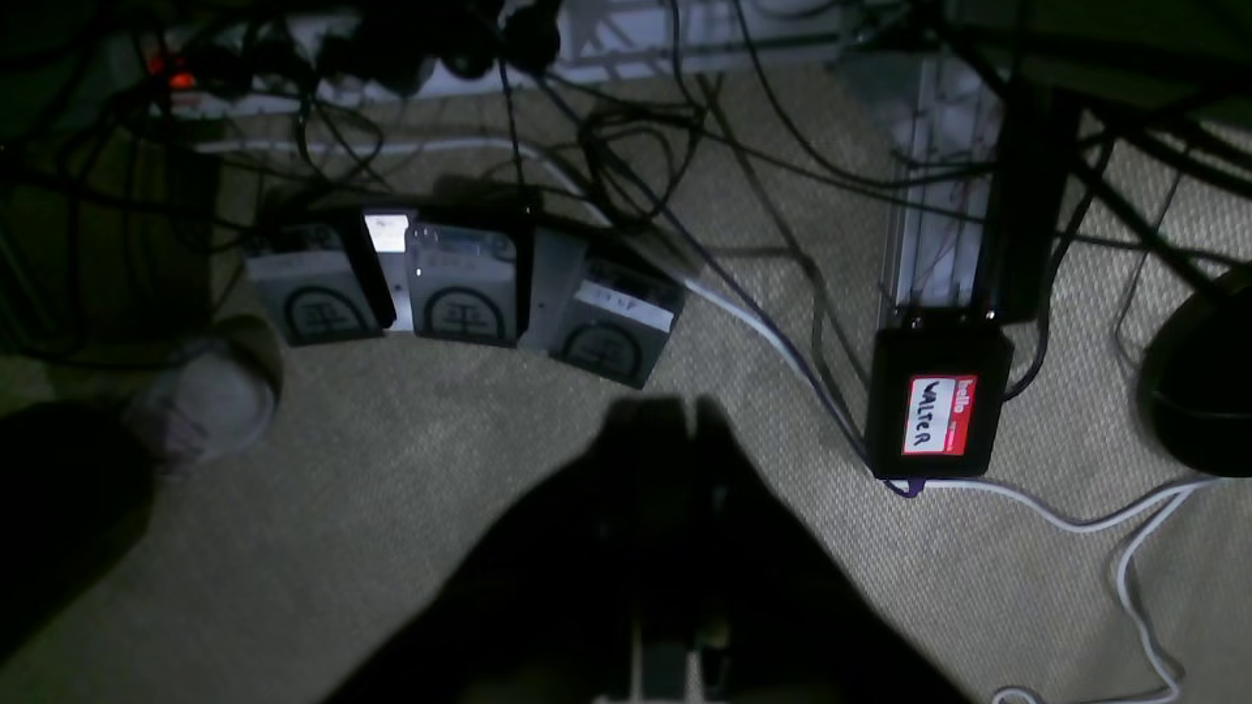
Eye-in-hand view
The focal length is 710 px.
* **the labelled black box_width:** 10.5 cm
* **the labelled black box observed depth:** 58.7 cm
